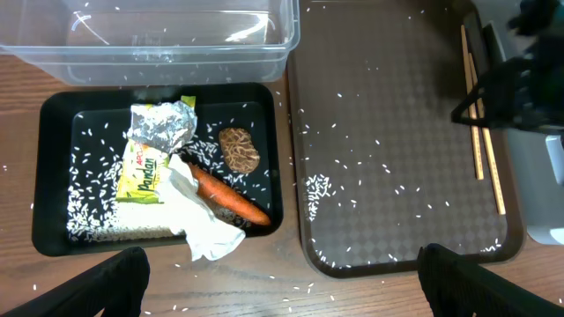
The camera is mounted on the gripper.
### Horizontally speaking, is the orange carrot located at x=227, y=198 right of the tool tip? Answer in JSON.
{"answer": false}

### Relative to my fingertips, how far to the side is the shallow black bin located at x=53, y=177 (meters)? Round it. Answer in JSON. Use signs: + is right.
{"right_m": -0.27}

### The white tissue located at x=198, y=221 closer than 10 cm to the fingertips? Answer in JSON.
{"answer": false}

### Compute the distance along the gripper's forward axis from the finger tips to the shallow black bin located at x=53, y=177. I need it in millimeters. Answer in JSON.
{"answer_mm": 218}

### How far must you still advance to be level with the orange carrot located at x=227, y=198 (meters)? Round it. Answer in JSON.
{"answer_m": 0.21}

